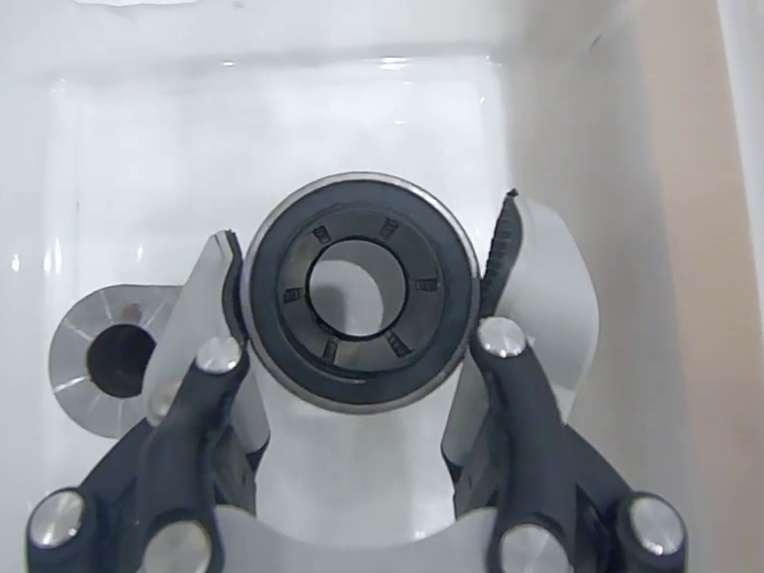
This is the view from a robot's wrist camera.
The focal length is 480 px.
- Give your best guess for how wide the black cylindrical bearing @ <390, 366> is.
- I'd say 4.9 centimeters.
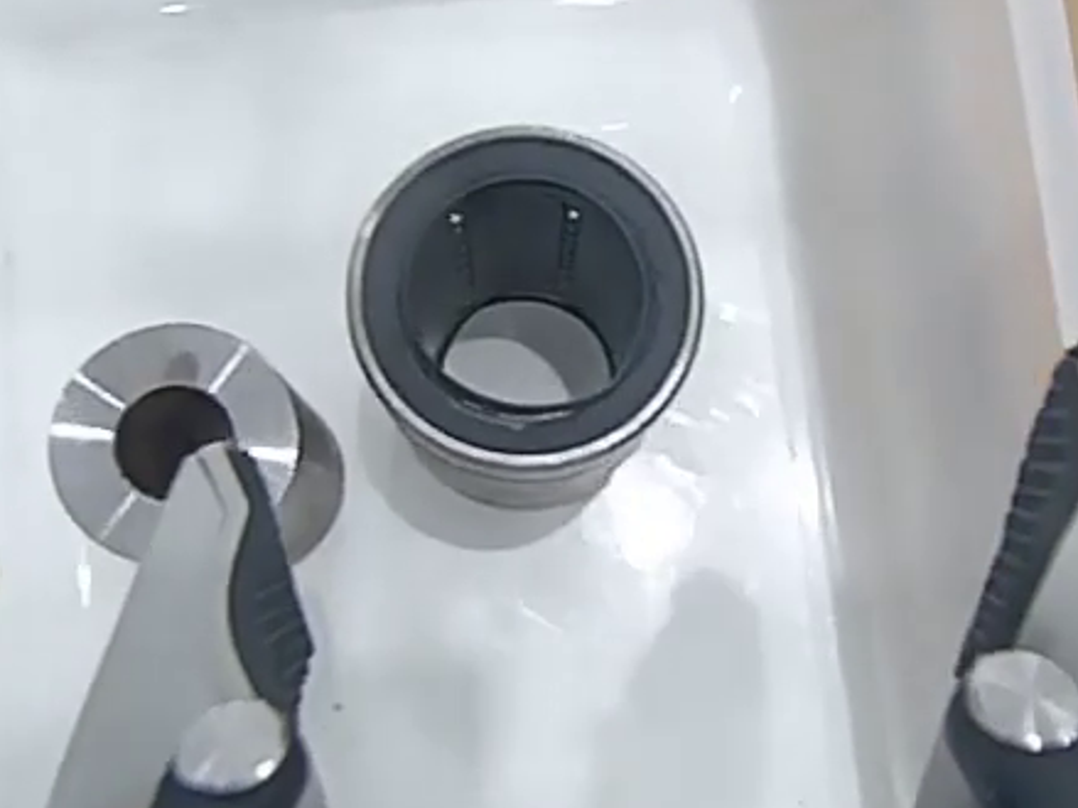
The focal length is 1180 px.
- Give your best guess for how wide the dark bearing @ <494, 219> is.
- I'd say 5.2 centimeters.
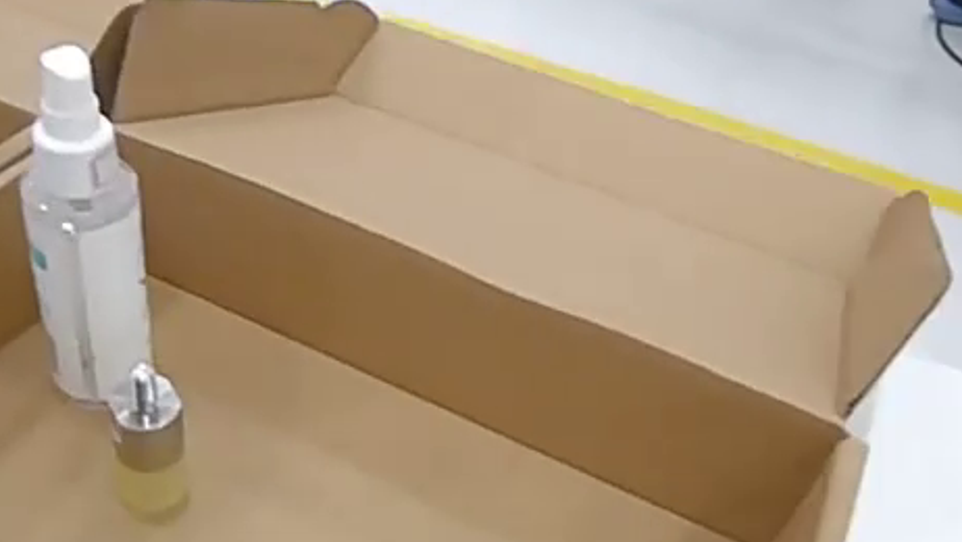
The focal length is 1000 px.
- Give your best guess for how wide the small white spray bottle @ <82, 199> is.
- I'd say 3.9 centimeters.
